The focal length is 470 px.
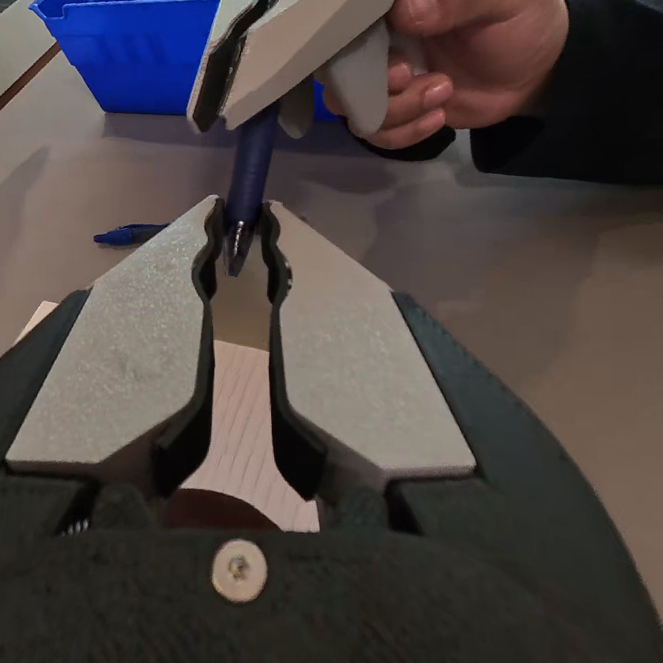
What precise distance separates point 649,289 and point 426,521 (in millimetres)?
242

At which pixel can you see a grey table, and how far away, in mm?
[532, 321], 254 mm

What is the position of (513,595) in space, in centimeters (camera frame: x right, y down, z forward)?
(1.7, 2.6, 5.8)

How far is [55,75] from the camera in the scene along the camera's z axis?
0.409m

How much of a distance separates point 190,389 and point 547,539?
0.050 metres

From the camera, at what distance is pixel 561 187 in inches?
11.65

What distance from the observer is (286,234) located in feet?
0.362

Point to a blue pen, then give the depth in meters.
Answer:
(251,165), 0.126 meters

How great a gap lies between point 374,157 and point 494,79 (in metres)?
0.109

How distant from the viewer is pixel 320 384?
7.9cm

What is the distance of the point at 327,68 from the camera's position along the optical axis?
132mm

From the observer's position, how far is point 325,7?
11.4 centimetres

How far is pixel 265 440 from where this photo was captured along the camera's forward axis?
0.227 m

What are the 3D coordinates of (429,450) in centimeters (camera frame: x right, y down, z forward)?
(1.2, 1.5, 7.4)

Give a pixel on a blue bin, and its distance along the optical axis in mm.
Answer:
(133, 26), 277 mm

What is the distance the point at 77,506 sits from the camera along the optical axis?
60 mm
